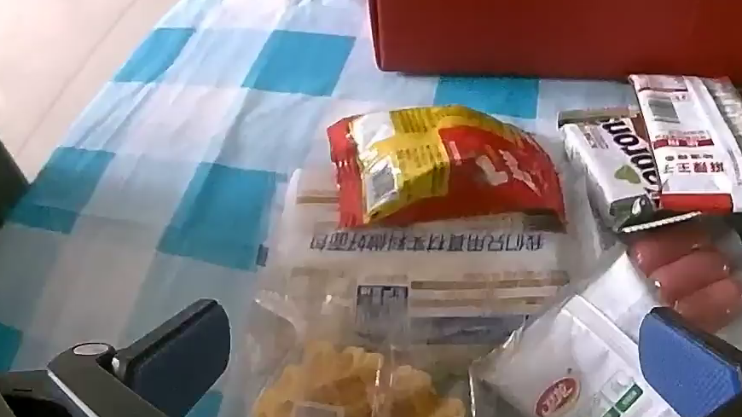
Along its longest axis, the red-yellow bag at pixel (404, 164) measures 9.1 cm.
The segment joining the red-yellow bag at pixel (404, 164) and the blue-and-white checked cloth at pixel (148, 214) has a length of 12.9 cm.
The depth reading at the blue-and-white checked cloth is 27.5 cm.
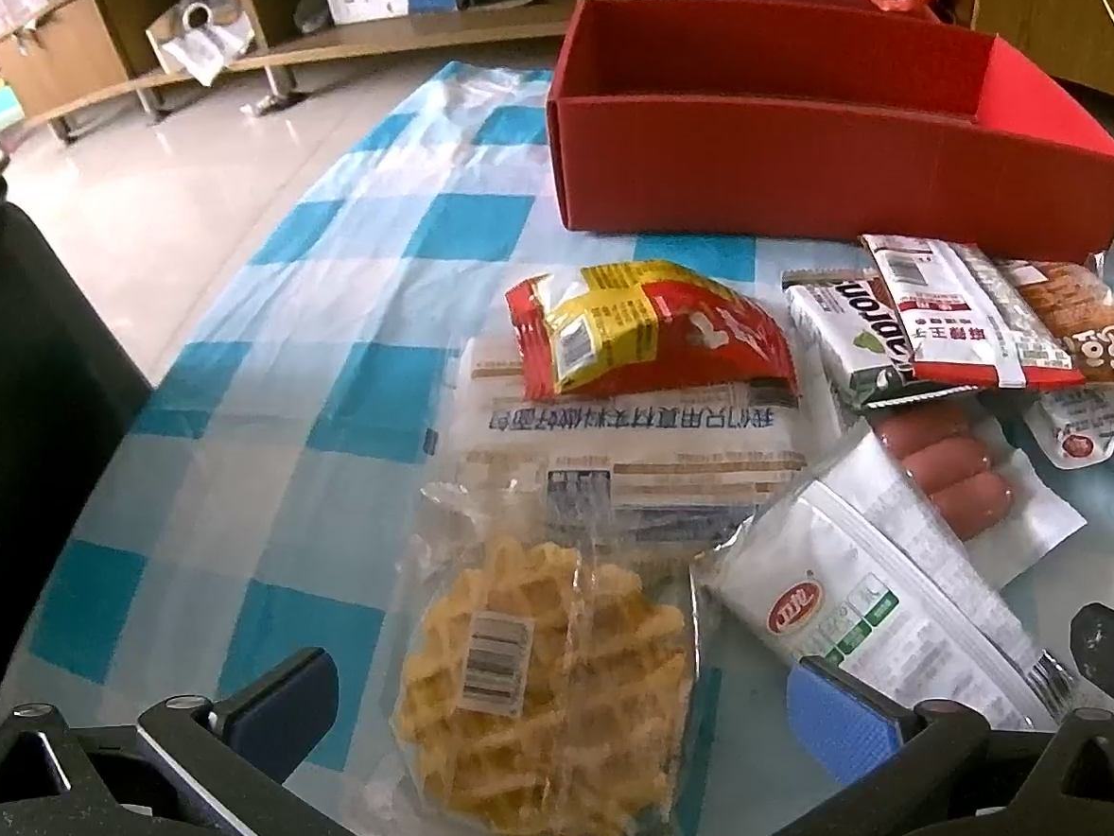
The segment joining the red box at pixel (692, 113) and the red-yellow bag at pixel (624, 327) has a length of 10.9 cm.
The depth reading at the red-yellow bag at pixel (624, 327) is 20.9 cm.
